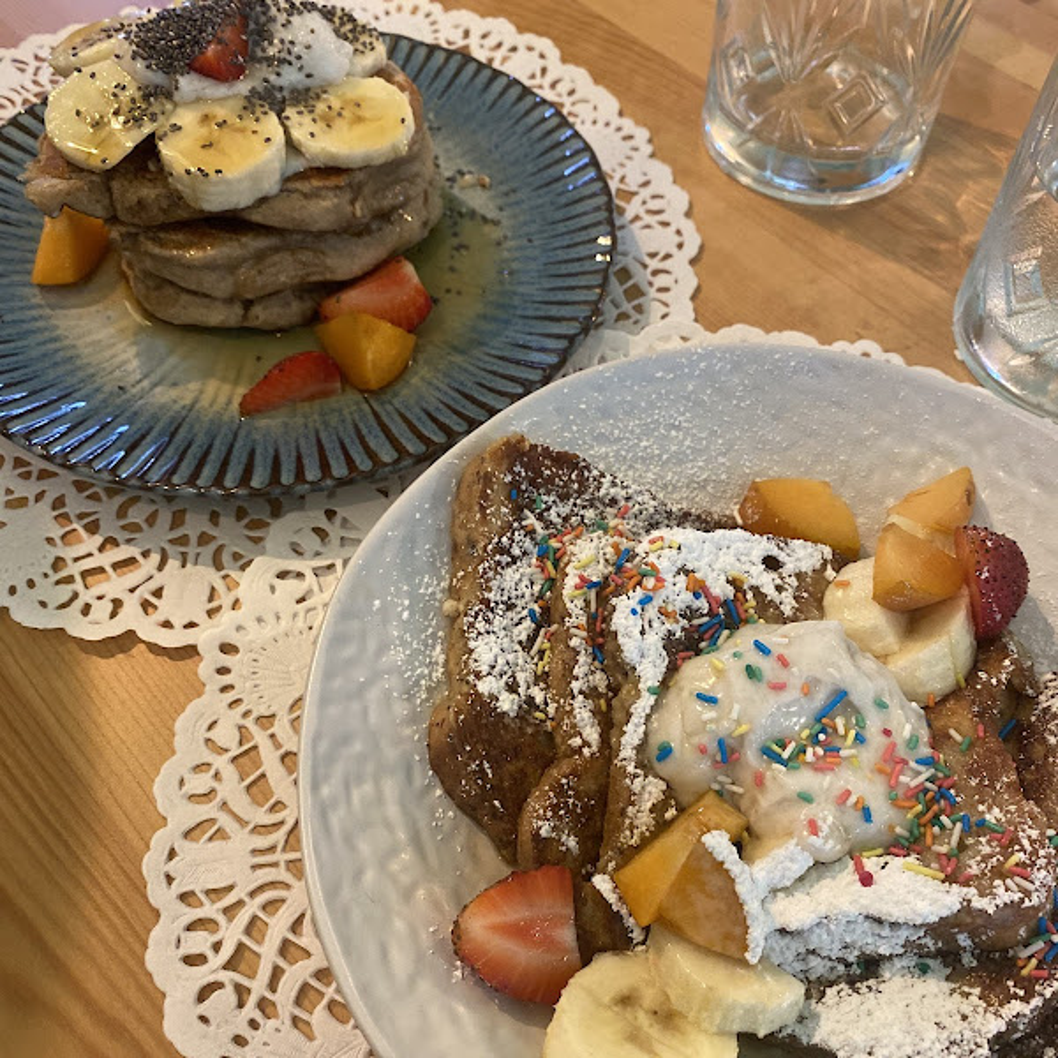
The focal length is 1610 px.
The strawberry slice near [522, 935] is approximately 3 cm in width.
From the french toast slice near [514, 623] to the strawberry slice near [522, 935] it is 8 cm.
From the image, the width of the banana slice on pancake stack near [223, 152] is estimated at 3 cm.
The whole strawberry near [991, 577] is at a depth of 39 cm.
